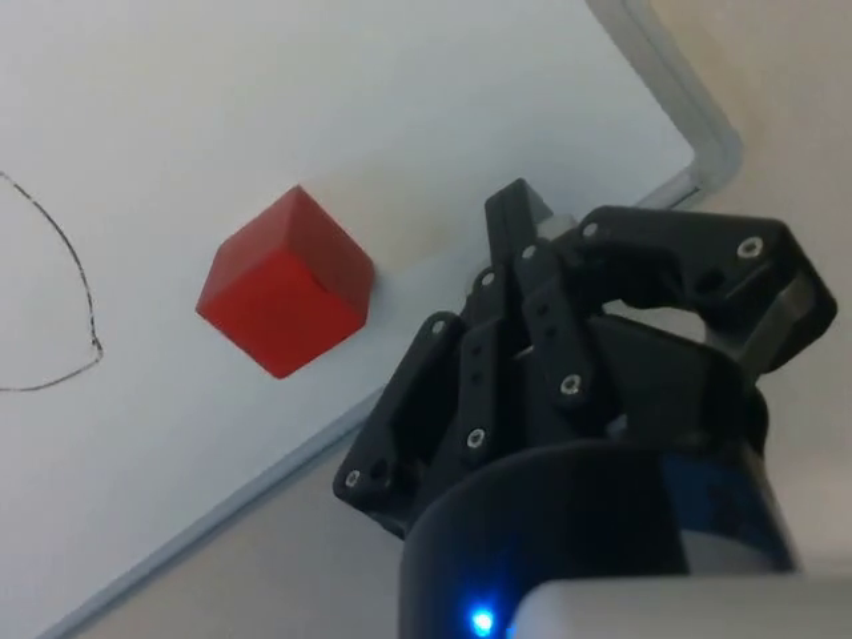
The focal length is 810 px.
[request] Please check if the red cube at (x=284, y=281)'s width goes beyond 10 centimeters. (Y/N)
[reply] N
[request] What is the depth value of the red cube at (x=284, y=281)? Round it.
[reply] Around 31 centimeters.
